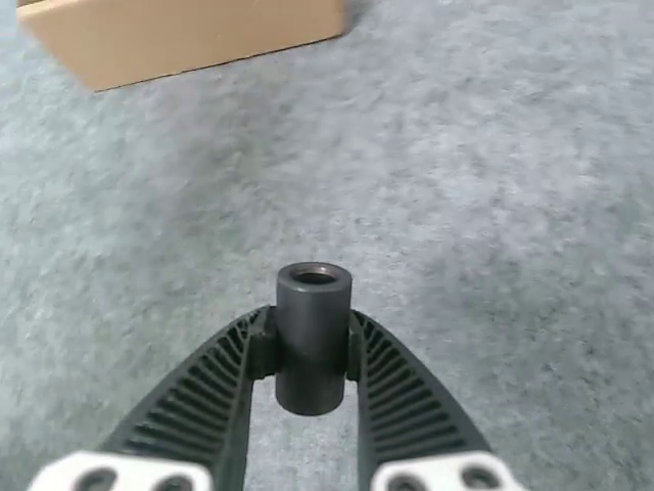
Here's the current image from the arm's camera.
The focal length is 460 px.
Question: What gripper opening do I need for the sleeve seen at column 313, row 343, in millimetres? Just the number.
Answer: 18

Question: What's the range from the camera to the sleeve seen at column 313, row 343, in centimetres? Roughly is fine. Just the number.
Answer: 12

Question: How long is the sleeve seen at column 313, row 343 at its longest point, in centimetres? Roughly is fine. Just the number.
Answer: 4

